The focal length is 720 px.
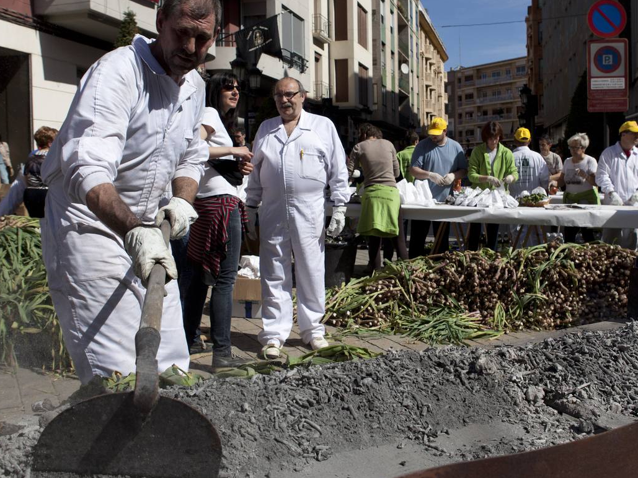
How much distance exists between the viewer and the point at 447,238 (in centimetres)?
861

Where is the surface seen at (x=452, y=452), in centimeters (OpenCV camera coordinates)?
(43, 69, 231)

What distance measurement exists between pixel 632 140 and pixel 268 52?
60.3 feet

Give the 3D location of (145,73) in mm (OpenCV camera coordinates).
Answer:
(-578, -555, 2476)

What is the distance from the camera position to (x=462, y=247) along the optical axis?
26.0ft

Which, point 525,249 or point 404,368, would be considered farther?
point 525,249

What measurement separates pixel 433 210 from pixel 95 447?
580 centimetres

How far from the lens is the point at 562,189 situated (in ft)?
39.1

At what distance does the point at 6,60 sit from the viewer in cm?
1603

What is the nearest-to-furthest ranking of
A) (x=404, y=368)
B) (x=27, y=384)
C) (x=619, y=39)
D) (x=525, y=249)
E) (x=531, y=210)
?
(x=404, y=368) < (x=27, y=384) < (x=525, y=249) < (x=531, y=210) < (x=619, y=39)

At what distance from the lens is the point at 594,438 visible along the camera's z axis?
168 centimetres

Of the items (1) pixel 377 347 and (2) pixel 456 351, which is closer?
(2) pixel 456 351

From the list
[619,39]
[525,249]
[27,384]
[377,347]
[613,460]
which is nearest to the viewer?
[613,460]

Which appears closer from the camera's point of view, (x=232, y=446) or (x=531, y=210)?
(x=232, y=446)

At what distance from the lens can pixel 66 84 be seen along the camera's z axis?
17.2 m

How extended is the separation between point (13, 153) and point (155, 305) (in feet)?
52.1

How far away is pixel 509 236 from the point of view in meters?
8.83

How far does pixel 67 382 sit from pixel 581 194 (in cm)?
651

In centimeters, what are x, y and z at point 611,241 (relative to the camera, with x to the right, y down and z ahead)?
(329, 3, 794)

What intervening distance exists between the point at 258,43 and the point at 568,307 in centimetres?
1637

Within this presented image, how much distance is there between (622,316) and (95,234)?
457 centimetres

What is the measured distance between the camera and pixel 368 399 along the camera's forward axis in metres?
2.51

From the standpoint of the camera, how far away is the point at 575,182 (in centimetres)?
899
